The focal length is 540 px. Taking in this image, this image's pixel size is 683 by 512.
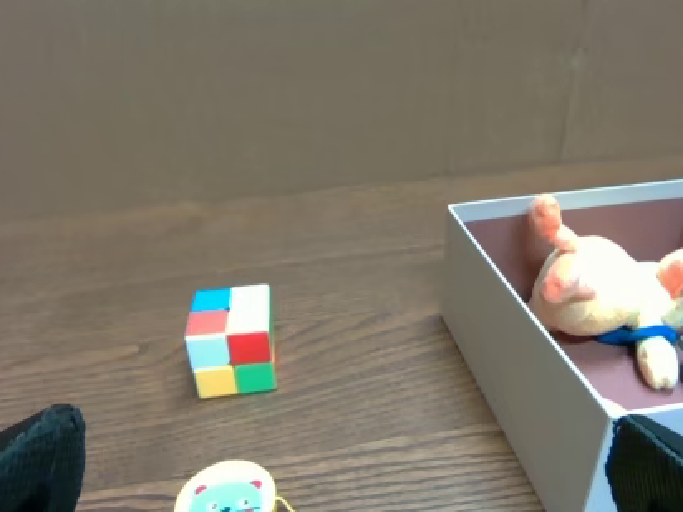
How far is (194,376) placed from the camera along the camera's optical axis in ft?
1.092

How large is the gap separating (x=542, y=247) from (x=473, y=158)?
0.266 m

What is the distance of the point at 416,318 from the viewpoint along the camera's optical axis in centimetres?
40.4

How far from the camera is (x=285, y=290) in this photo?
442mm

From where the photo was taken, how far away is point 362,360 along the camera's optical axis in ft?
1.204

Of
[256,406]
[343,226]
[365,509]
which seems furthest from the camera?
[343,226]

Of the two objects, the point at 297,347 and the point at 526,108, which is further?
the point at 526,108

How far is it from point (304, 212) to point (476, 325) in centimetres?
27.9

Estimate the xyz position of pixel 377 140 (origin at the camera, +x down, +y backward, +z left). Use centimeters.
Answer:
(-13.0, -60.0, -4.0)

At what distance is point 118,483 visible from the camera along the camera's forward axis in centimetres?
29.1

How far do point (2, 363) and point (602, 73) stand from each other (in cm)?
64.8

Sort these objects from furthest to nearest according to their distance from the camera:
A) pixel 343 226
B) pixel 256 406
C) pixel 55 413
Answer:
pixel 343 226
pixel 256 406
pixel 55 413

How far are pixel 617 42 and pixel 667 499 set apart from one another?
63.6cm

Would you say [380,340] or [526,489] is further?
[380,340]

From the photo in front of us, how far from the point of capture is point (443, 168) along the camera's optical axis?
2.068ft

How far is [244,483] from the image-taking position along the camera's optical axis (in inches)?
10.92

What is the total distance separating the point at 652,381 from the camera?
12.80 inches

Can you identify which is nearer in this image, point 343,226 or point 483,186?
point 343,226

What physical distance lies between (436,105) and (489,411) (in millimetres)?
374

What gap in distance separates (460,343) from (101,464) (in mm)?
230

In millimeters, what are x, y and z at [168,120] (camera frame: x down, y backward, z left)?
(-140, -554, 178)

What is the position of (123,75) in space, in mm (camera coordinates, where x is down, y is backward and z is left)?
(-177, -525, 214)

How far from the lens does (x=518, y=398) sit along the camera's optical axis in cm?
28.2
